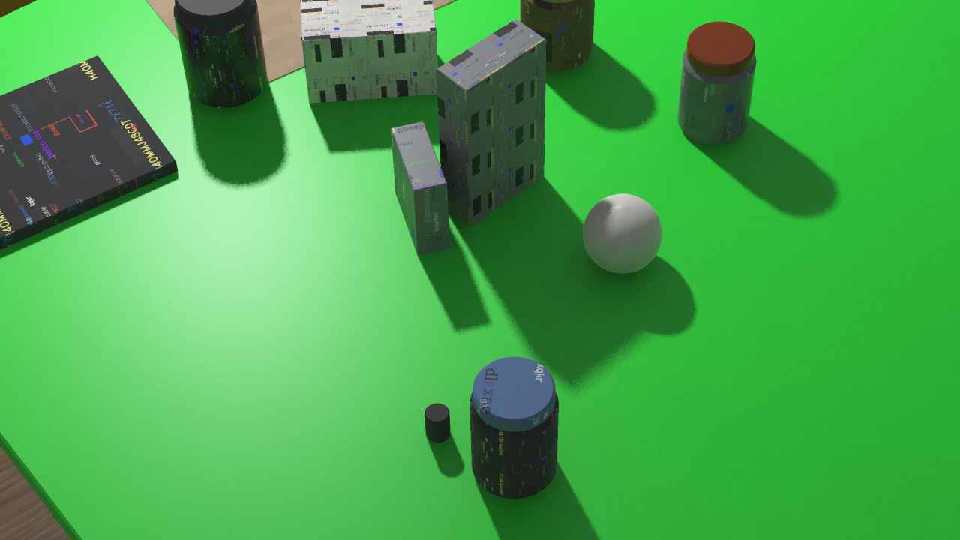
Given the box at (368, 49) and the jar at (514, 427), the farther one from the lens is the box.
